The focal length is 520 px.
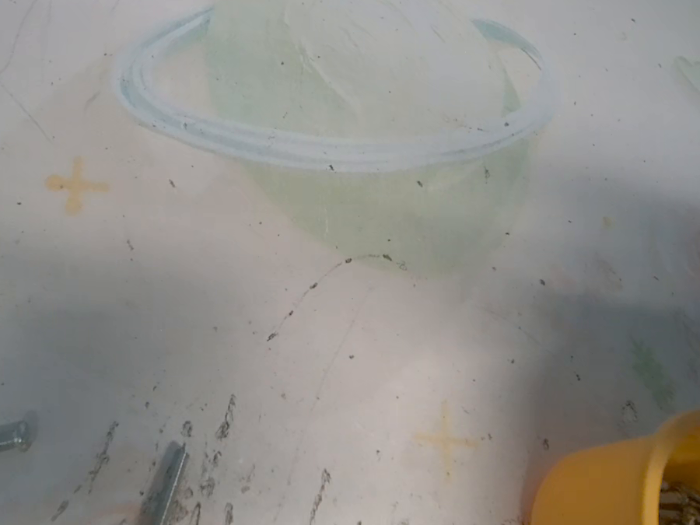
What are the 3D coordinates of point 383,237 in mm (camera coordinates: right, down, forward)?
(14, -11, 257)

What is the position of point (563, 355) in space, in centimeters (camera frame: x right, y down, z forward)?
(10.4, 4.4, 28.3)

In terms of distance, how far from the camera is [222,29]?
0.26m

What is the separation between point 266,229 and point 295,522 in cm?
11.1

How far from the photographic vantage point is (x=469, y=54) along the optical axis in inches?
13.16

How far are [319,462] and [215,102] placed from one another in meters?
0.16

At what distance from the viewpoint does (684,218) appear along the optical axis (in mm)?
373

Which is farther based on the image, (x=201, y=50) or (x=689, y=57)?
(x=689, y=57)

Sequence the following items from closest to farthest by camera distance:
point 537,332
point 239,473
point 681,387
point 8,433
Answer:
point 8,433, point 239,473, point 537,332, point 681,387

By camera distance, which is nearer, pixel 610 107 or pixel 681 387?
pixel 681 387

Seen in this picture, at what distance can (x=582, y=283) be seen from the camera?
1.014 ft

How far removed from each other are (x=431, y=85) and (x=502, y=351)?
0.14 metres

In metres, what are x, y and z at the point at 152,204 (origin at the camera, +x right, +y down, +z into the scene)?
(-0.084, -0.022, 0.209)

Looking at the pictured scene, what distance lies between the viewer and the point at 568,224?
320mm

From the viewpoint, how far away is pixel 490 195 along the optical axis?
0.30 m

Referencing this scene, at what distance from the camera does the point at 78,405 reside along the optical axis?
0.566ft

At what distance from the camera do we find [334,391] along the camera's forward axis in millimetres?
219

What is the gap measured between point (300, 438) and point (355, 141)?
0.14 metres

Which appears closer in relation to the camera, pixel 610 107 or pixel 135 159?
pixel 135 159

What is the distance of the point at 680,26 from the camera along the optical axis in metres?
0.47

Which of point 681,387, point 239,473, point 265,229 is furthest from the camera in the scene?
point 681,387

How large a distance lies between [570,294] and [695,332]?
9.2cm

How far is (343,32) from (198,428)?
211mm
